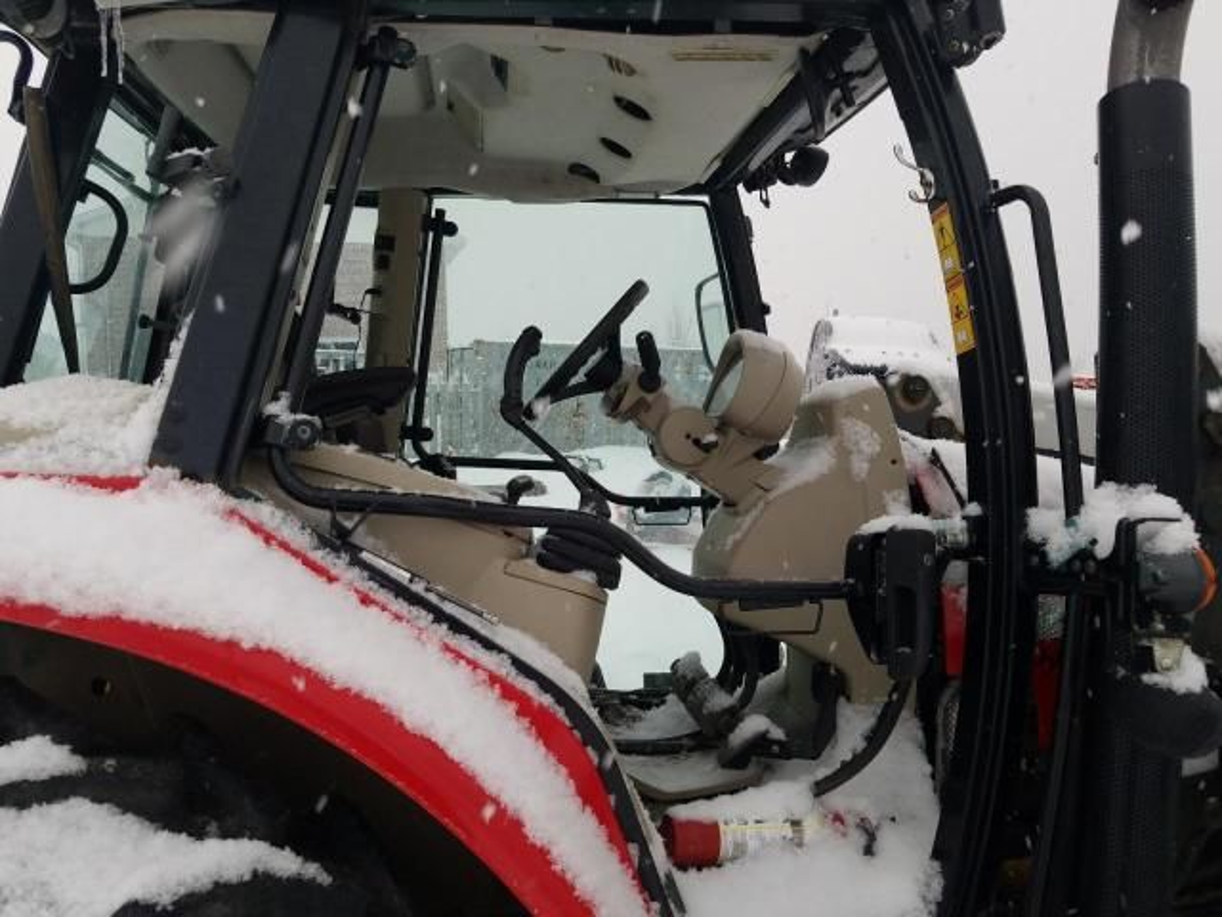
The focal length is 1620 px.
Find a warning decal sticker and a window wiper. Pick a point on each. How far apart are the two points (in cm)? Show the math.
Warning decal sticker: pixel (953, 281), depth ≈ 275.5 cm
Window wiper: pixel (48, 220), depth ≈ 280.4 cm
Offset across the image ≈ 155.7 cm
Depth offset = 280.4 - 275.5 = 4.9 cm
Total distance = sqrt(offset across the image^2 + depth offset^2) = sqrt(155.7^2 + 4.9^2) = 155.8 cm
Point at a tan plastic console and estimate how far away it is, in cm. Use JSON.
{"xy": [781, 488], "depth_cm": 326.2}
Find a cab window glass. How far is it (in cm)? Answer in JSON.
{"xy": [566, 306], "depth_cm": 435.9}
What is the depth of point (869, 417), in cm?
327.0
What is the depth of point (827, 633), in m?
3.233
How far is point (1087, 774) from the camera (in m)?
2.659
